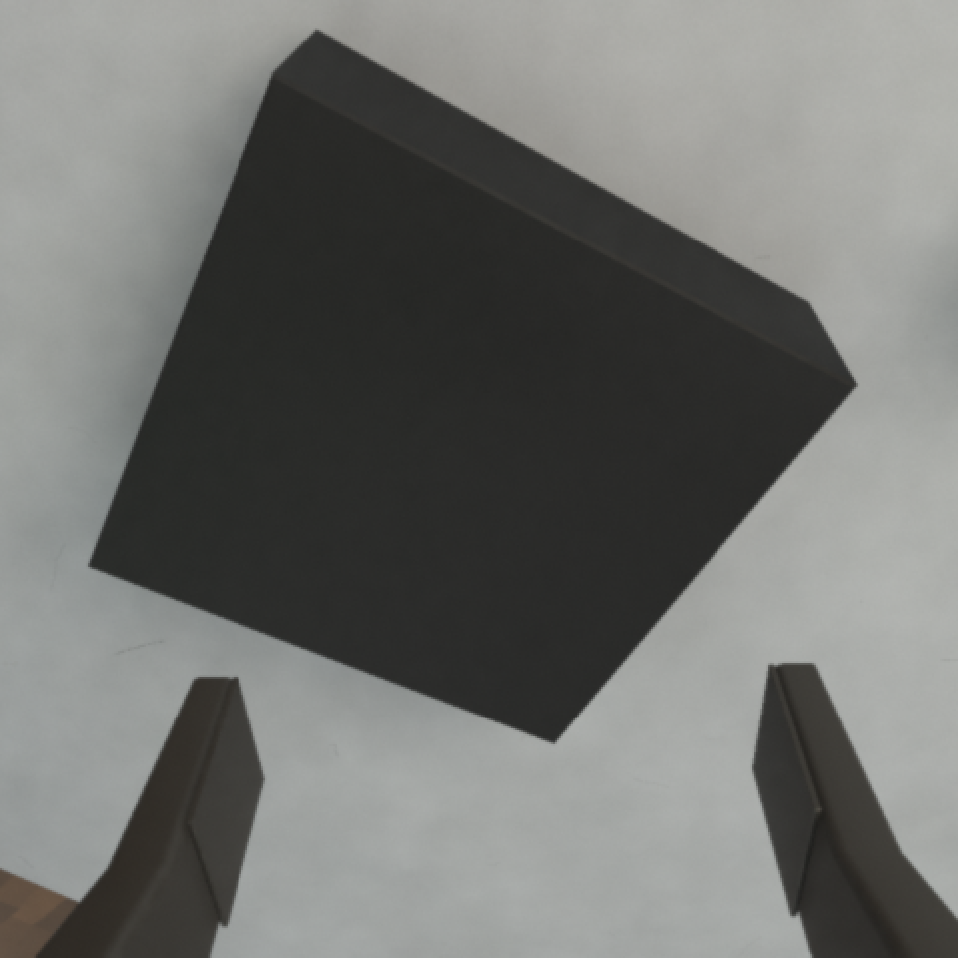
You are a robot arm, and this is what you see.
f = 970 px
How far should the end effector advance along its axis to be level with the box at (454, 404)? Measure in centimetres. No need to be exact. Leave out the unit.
10

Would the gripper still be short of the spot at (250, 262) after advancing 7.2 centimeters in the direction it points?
yes

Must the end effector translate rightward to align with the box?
no

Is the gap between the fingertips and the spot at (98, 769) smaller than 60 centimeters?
yes

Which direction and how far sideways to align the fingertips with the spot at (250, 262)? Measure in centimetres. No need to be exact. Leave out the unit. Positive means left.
5

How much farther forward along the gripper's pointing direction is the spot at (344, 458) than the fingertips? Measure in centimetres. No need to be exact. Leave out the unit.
10

